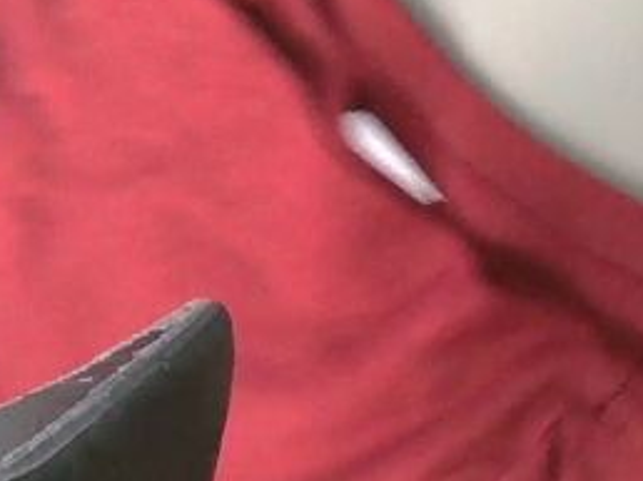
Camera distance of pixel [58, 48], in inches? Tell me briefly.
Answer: 11.0 inches.
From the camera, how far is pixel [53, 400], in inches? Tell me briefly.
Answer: It's about 4.2 inches away.
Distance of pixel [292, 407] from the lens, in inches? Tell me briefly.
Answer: Approximately 9.4 inches.
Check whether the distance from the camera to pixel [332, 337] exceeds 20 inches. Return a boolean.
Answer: False
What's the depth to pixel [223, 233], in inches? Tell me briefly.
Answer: It's 9.8 inches away.
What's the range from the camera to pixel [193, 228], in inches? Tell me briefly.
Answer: 10.1 inches.
